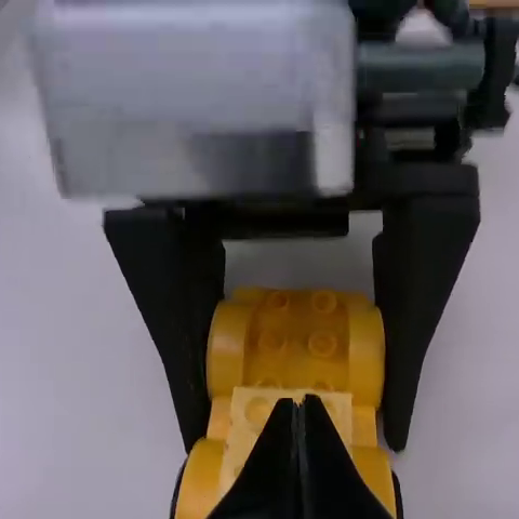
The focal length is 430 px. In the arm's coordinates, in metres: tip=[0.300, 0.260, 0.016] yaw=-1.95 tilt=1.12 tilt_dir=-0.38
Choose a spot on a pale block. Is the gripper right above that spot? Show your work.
Pale block: pixel (244, 416)
Spot straight below the gripper: (302, 474)
Error right in the image: about -0.014 m
Error up in the image: about 0.006 m
Image right, in the arm's axes = (cos(yaw), sin(yaw)) = (cos(-1.95), sin(-1.95)) = (-0.370, -0.929)
Image up, in the arm's axes = (-sin(yaw), cos(yaw)) = (0.929, -0.370)
Move = error right * image right + error up * image up = -0.014 * (-0.370, -0.929) + 0.006 * (0.929, -0.370) = (0.011, 0.011) m
New position = tip + move = (0.300, 0.260) + (0.011, 0.011) = (0.311, 0.271) m
Length of the move = sqrt(0.011^2 + 0.011^2) = 0.016 m
Lined up (within 0.02 m)? 0.016 < 0.02, so yes
